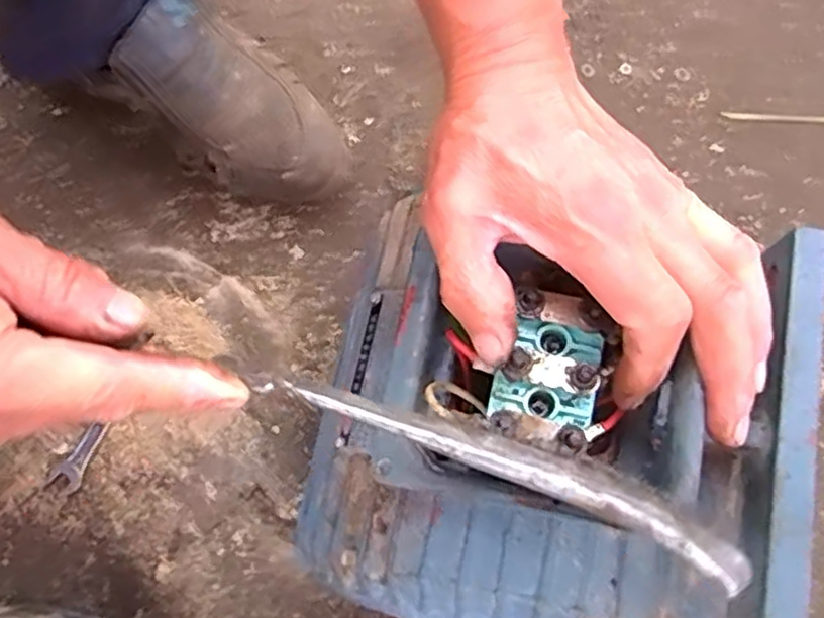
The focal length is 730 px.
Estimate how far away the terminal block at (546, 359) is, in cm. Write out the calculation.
Opposite edges: (581, 296), (546, 441)
Actual size ≈ 5.7 cm
Size in pixels = √((581 - 546)² + (441 - 296)²) = 149 px
Depth = focal length × actual size / size in pixels = 730 × 5.7 / 149 = 27.9 cm
